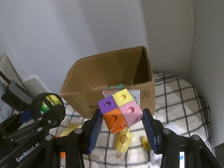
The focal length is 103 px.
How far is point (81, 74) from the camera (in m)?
0.33
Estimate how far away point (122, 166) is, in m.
0.20
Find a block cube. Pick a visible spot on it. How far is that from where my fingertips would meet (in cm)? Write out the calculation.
Where the fingertips would meet: pixel (122, 111), depth ≈ 12.9 cm
Block cube: pixel (120, 108), depth ≈ 11.1 cm
Forward = object depth - fingertip depth = 11.1 - 12.9 = -1.8 cm
Right of the fingertips ≈ -0.2 cm
Down from the fingertips ≈ -0.9 cm
Straight-line distance = sqrt(forward^2 + right^2 + down^2) = sqrt((-1.8)^2 + (-0.2)^2 + (-0.9)^2) = 2.0 cm
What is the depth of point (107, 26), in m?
0.30
